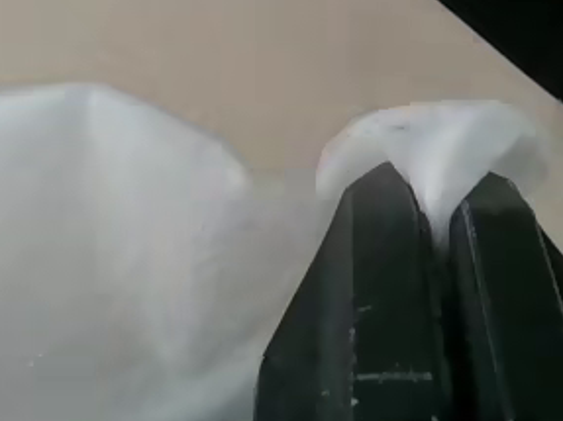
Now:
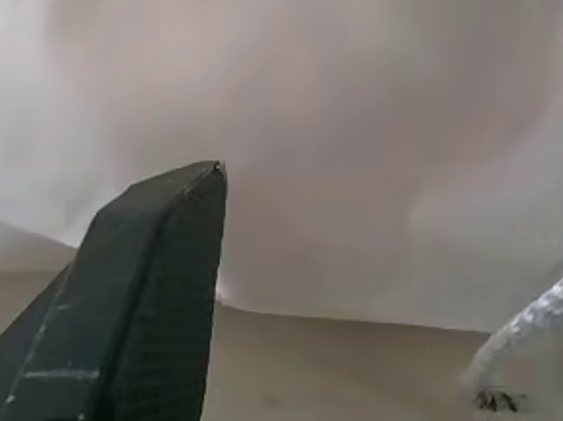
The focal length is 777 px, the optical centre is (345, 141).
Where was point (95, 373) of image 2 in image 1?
on the gripper
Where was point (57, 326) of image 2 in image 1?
on the gripper
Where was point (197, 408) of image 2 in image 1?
on the gripper
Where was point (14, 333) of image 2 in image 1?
on the gripper
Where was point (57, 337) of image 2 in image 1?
on the gripper
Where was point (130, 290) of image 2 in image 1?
on the gripper
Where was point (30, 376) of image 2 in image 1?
on the gripper
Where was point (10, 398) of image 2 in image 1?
on the gripper
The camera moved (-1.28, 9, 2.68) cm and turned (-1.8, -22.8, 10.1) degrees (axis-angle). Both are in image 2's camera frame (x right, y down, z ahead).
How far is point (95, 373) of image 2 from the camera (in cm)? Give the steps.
Match in image 1: it moves with the camera, so can't triangulate
Depth ~ 6.1 cm
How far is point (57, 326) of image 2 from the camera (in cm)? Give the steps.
Match in image 1: it moves with the camera, so can't triangulate
Depth ~ 6.6 cm
